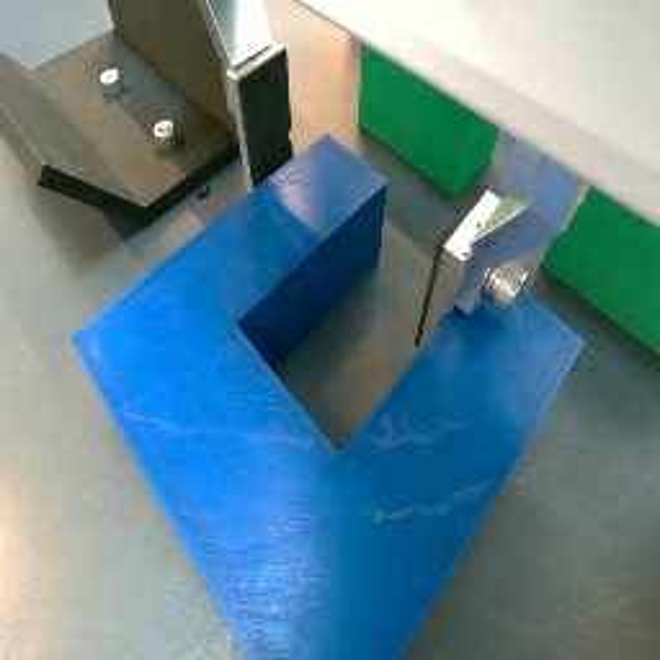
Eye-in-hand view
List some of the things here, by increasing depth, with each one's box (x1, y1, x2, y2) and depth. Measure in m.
- blue U-shaped block: [75, 137, 580, 660]; 0.086 m
- green block: [544, 191, 660, 353]; 0.139 m
- green block: [358, 46, 498, 196]; 0.170 m
- black metal bracket: [0, 0, 291, 224]; 0.194 m

